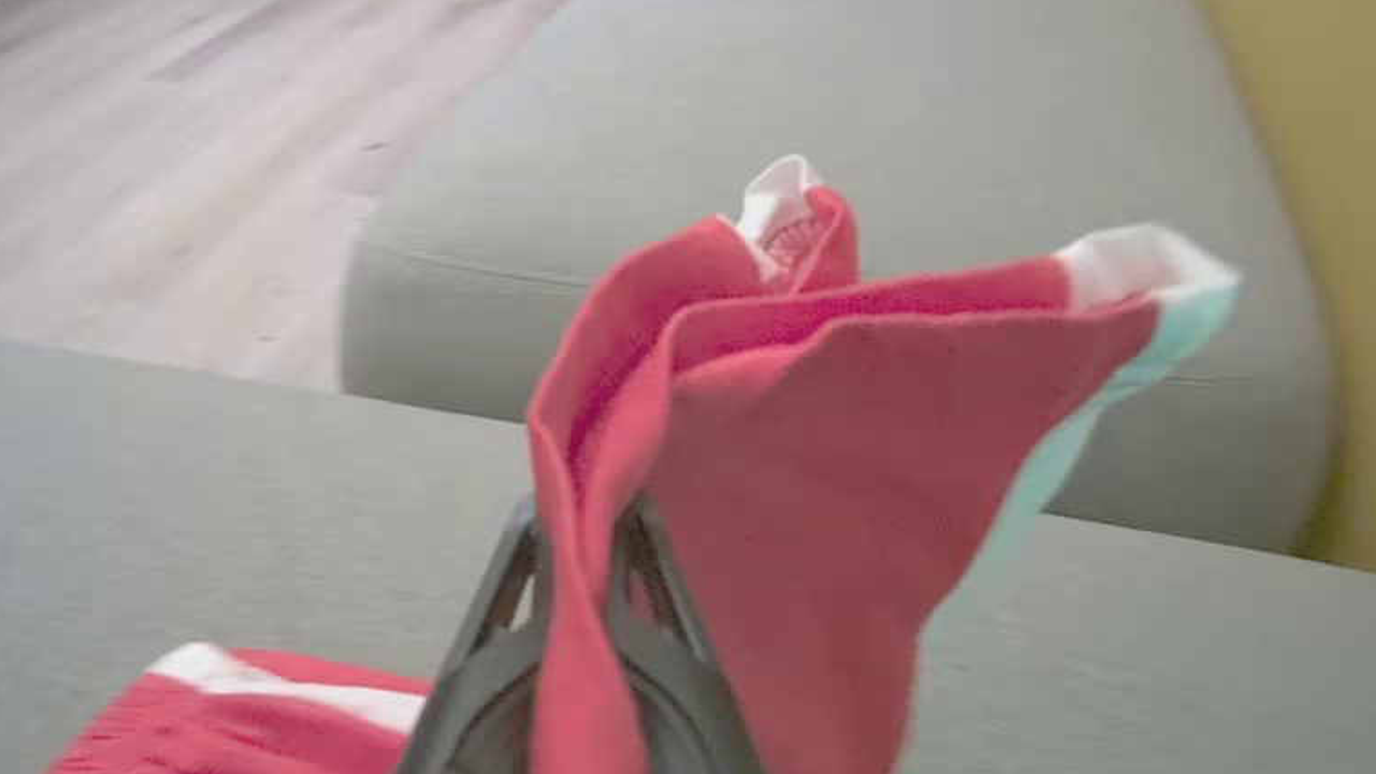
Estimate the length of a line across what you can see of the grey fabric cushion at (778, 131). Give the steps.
Real span: about 50.0 cm
Opposite edges: (489, 82), (1284, 218)
Span in the image = sqrt((1284 - 489)^2 + (218 - 82)^2) = 807 px
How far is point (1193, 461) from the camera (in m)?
0.427
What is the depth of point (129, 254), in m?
1.201
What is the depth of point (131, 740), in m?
0.192
